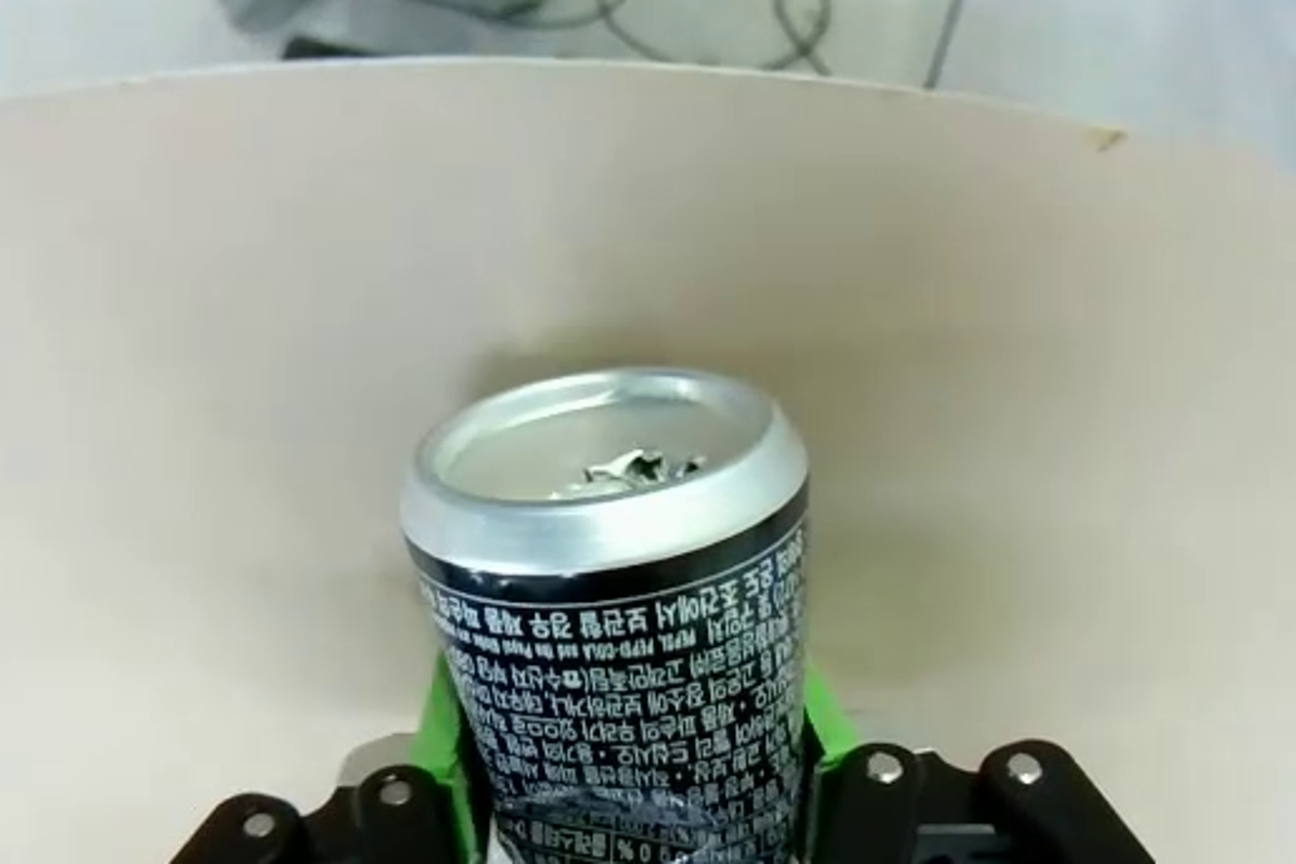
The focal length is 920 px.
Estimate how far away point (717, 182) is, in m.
0.122
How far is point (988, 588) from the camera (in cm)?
14.7
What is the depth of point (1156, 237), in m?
0.122
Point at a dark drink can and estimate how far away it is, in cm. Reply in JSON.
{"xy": [606, 518], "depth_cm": 9.5}
